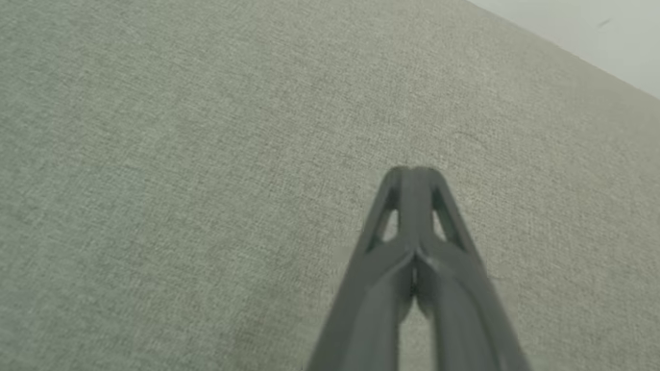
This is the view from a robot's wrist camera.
Operator: Farther one, pixel <349, 35> or pixel <227, 91>?
Robot: pixel <349, 35>
Operator: I need the actual distance from pixel <147, 10> to pixel <227, 91>, not the on-screen one. Give it in mm.
Robot: 68
Operator: is pixel <226, 355> behind pixel <147, 10> depth-wise
Yes or no?
Robot: no
Operator: Check whether the distance from the camera to pixel <90, 287> is below 64 millimeters. Yes or no?
Robot: no
Operator: So how far is pixel <90, 287> from pixel <349, 35> in mm?
Robot: 196
Operator: Distance of pixel <215, 47> from the lens in mm?
Robot: 239
Operator: please estimate depth for pixel <337, 166>
Give it in mm.
Robot: 211
